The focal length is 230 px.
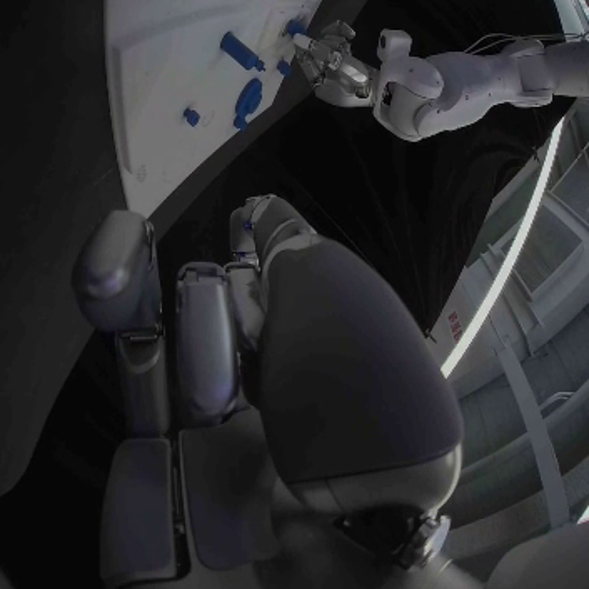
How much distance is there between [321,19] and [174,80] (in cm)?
37.8

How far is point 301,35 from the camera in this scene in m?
0.25

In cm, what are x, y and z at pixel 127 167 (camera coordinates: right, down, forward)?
(-15.2, -8.9, 15.9)

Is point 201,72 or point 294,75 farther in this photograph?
point 294,75

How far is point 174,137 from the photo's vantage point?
0.645ft

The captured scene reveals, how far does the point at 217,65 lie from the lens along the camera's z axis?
0.576 feet

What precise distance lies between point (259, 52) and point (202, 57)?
140 millimetres

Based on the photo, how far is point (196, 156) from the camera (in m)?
0.30

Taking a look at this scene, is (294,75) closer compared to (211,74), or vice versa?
(211,74)

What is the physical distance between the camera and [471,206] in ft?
3.03

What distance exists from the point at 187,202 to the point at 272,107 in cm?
29.5

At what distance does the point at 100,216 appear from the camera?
17.9cm

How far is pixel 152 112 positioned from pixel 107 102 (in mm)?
41

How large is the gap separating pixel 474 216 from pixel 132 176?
138.4 centimetres

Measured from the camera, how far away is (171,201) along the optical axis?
1.047 feet

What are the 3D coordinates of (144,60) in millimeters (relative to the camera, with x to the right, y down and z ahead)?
(-104, -126, 100)

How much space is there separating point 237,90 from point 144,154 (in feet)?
0.60

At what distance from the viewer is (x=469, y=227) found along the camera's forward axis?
3.172 ft

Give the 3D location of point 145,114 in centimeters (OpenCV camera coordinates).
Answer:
(-12.3, -11.7, 13.8)

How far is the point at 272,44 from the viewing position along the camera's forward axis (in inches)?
9.48

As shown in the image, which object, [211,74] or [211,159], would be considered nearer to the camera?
[211,74]
